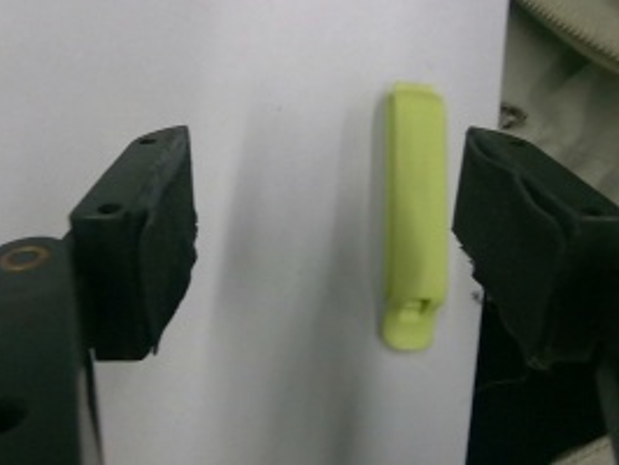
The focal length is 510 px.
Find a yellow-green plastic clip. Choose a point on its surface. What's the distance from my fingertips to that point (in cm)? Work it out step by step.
Where the fingertips would meet: at (315, 164), depth ≈ 10.8 cm
Yellow-green plastic clip: at (415, 110), depth ≈ 13.0 cm
Forward = object depth − fingertip depth = 13.0 − 10.8 = 2.2 cm
Right of the fingertips ≈ 2.7 cm
Down from the fingertips ≈ -1.5 cm
Straight-line distance = √(forward² + right² + down²) = √(2.2² + 2.7² + (-1.5)²) = 3.8 cm
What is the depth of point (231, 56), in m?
0.133
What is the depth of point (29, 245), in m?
0.074
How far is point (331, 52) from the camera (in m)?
0.137
